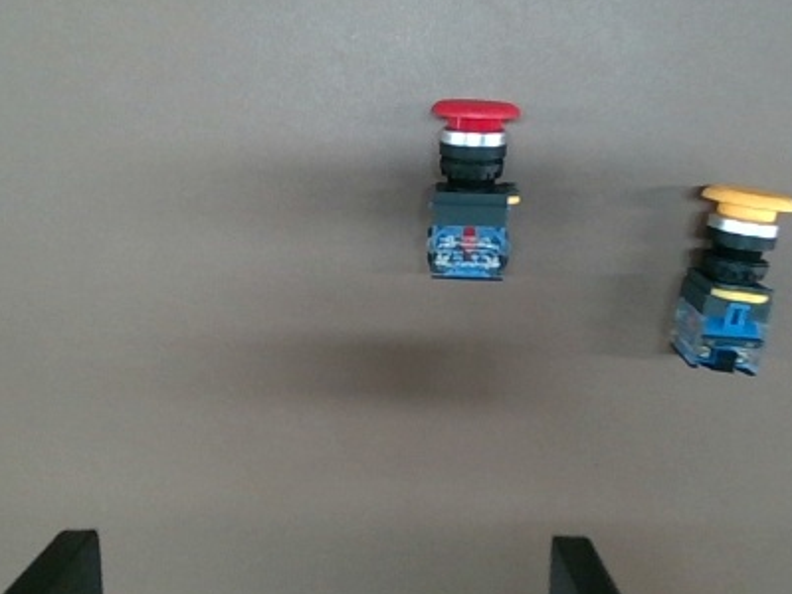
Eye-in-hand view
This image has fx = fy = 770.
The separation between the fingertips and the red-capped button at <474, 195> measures 7.9 inches.
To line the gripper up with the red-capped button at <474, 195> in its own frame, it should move 2.0 inches right and 2.9 inches up.
